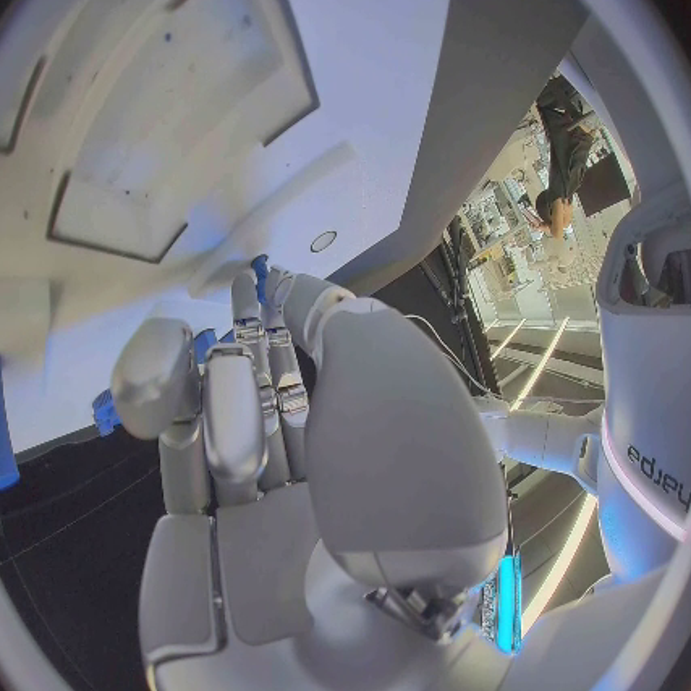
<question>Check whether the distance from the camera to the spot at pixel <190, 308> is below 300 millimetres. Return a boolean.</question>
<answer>true</answer>
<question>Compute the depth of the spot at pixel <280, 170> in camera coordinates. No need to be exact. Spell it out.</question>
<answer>seventy-seven millimetres</answer>
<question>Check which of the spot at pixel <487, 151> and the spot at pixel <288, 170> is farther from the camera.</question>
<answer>the spot at pixel <487, 151></answer>
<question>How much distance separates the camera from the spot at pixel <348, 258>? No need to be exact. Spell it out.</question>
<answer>two hundred thirty-one millimetres</answer>
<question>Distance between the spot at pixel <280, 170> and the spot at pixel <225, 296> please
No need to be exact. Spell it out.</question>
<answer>eighty-nine millimetres</answer>
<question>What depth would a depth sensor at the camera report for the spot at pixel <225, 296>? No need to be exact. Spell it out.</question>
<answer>one hundred thirty-eight millimetres</answer>
